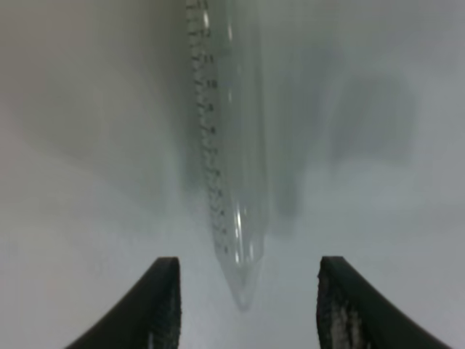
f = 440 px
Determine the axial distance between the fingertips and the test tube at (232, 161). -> About 0.036 m
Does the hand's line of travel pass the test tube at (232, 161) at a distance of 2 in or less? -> Yes
